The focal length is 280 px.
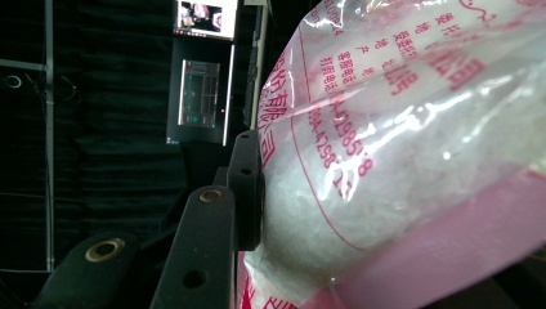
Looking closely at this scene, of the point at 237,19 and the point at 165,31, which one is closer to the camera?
the point at 237,19

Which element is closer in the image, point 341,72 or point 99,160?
point 341,72

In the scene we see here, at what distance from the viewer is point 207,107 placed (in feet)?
5.655

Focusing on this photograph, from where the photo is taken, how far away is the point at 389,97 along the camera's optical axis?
0.077 meters

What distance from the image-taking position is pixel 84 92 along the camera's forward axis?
84.20 inches

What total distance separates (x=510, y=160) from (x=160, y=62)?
2.347m

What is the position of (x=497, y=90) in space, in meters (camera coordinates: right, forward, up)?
(0.051, 0.063, 0.015)

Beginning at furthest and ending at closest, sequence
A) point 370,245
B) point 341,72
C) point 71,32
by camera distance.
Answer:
point 71,32 > point 341,72 > point 370,245

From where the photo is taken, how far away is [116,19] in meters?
2.041

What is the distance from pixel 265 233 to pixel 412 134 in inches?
2.07

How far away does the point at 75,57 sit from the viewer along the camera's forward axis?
209.0 cm

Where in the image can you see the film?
(386, 148)

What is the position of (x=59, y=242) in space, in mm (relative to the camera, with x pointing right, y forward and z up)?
(-1826, 2375, -754)

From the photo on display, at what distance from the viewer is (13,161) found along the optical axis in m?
2.223

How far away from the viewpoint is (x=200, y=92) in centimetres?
170.7

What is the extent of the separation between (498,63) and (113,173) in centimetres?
258.6

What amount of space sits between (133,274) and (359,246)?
56mm

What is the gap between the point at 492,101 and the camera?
0.064 meters
